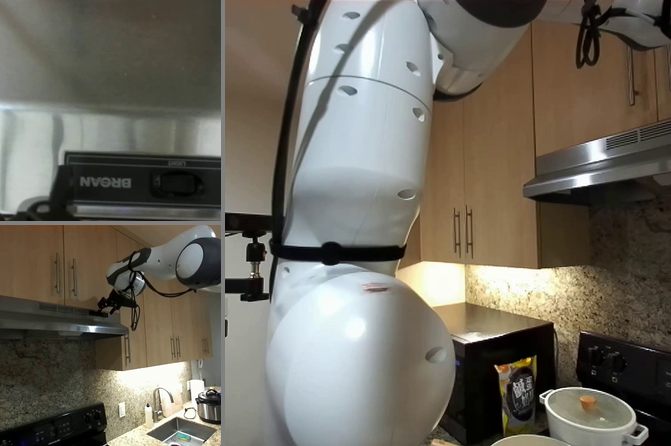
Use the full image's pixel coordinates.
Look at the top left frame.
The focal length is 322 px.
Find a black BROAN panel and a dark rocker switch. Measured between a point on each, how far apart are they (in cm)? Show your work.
Black BROAN panel: at (106, 198), depth ≈ 18.2 cm
Dark rocker switch: at (178, 183), depth ≈ 18.4 cm
Difference in the image plane ≈ 4.2 cm
Depth difference = 18.4 − 18.2 = 0.2 cm
Straight-line distance = √(difference in the image plane² + depth difference²) = √(4.2² + 0.2²) = 4.2 cm
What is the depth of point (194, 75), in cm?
17.0
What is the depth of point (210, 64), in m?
0.164
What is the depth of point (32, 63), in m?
0.164
